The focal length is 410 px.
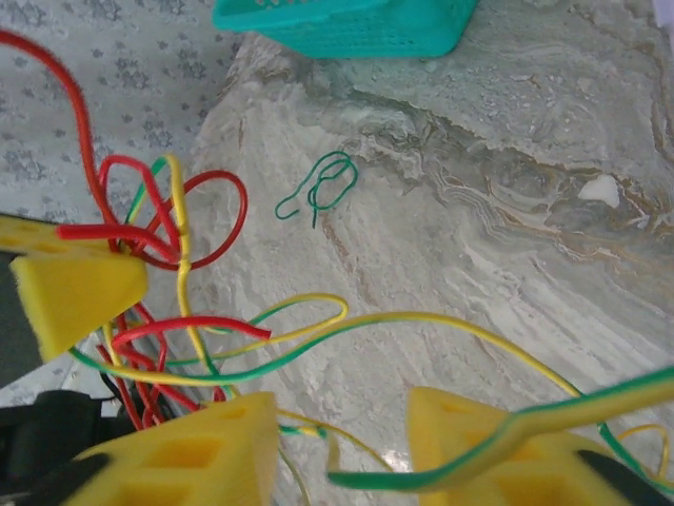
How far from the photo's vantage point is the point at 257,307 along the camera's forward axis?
0.399 m

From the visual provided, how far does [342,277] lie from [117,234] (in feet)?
0.703

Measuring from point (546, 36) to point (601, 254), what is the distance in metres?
0.163

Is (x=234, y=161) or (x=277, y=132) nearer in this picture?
(x=277, y=132)

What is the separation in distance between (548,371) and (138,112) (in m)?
0.608

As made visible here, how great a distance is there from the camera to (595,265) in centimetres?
22.6

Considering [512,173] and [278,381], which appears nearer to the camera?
[512,173]

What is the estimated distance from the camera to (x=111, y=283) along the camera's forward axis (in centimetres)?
14.3

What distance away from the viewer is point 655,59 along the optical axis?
0.236 metres

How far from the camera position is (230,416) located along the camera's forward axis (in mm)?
78

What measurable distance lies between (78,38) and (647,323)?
65.4 centimetres

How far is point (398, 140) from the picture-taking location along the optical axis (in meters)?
0.344

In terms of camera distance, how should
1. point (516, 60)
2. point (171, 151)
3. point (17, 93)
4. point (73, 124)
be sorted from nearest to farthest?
point (516, 60)
point (17, 93)
point (73, 124)
point (171, 151)

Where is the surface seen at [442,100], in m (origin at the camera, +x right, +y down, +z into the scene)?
(0.083, -0.122, 0.327)

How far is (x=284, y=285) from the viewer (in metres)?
0.383

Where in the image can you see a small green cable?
[321,190]

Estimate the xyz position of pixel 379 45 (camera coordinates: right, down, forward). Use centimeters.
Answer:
(3.5, -17.6, 34.6)

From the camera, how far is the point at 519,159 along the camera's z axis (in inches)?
10.69
